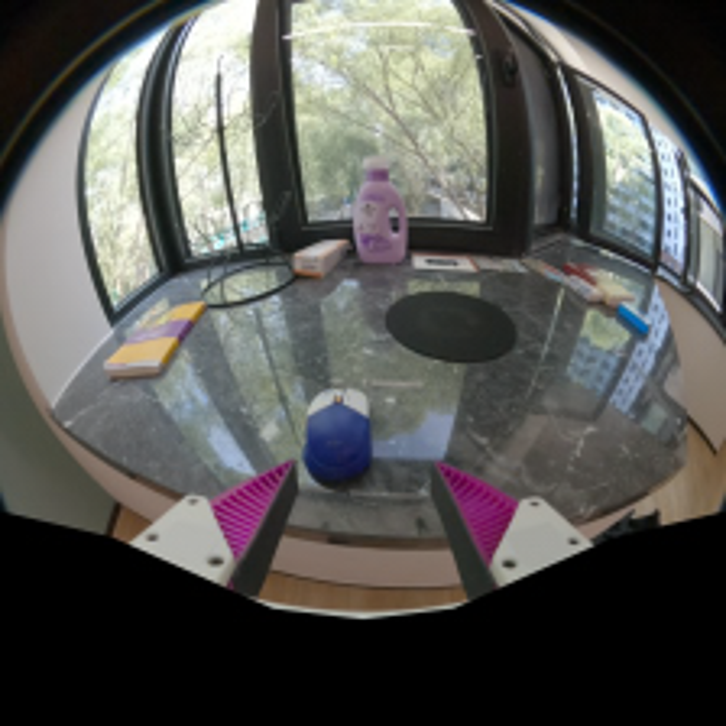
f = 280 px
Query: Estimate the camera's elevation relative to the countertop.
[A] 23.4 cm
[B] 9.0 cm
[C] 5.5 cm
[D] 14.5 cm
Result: A
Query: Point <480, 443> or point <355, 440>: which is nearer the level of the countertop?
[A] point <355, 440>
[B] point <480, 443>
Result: B
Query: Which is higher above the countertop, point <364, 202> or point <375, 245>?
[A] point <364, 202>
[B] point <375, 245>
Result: A
